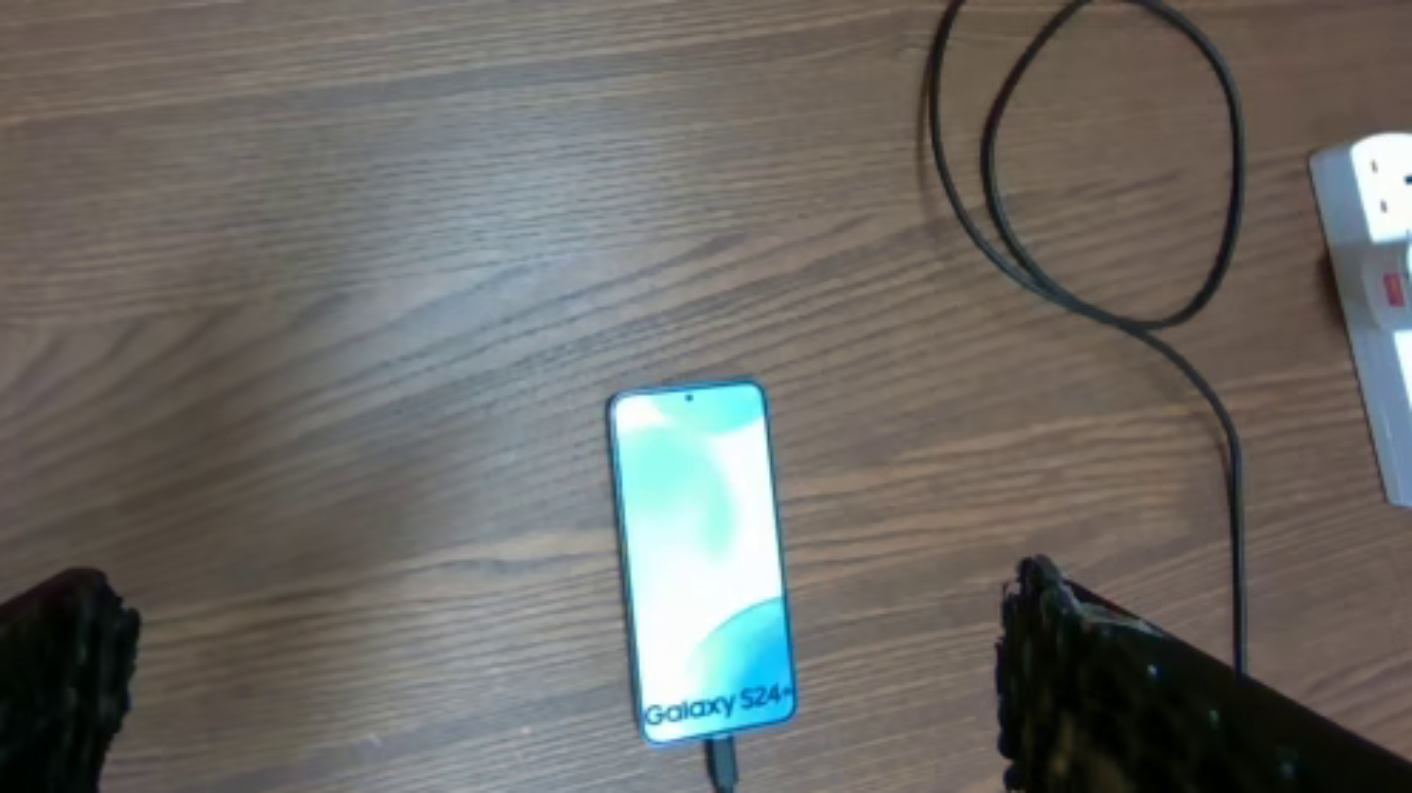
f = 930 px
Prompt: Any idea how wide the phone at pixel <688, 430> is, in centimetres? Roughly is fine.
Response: Close to 8 centimetres.

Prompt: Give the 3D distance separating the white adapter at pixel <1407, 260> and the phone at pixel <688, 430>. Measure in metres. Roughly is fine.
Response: That's roughly 0.39 metres.

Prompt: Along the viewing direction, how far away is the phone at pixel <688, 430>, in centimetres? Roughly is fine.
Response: I'd say 42 centimetres.

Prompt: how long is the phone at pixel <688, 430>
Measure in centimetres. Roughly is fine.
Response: Somewhere around 16 centimetres.

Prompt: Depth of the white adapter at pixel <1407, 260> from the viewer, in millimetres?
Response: 469 millimetres from the camera.

